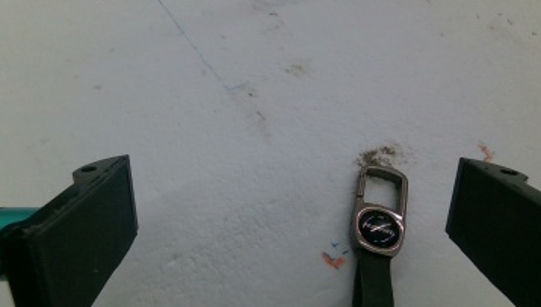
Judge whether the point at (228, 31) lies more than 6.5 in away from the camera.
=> Yes.
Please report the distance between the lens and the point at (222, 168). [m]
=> Depth: 0.157 m.
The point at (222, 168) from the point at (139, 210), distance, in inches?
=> Somewhere around 1.6 in.
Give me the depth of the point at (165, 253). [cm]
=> It's roughly 13.4 cm from the lens.
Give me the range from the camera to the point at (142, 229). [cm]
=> It's roughly 13.9 cm from the lens.
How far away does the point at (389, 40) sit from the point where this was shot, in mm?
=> The point at (389, 40) sits about 217 mm away.
